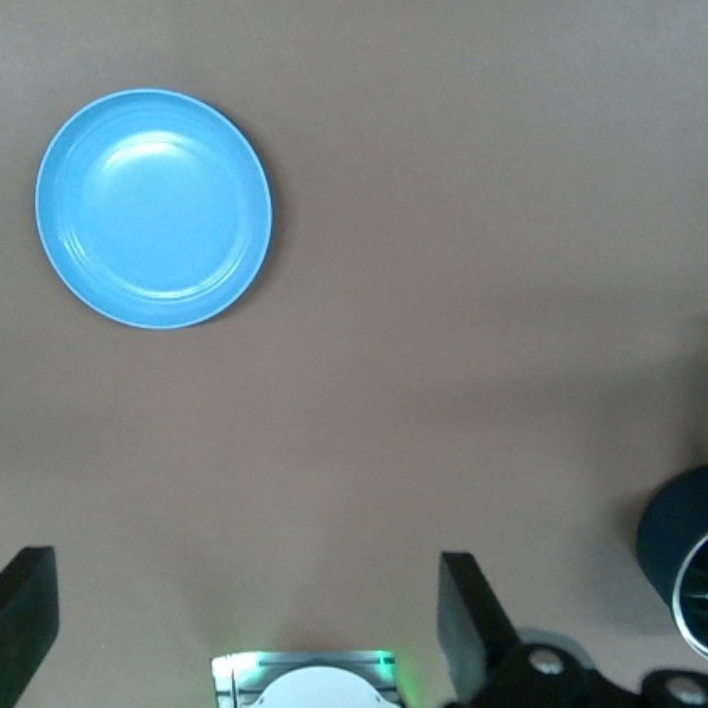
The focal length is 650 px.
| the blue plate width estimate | 201 millimeters |
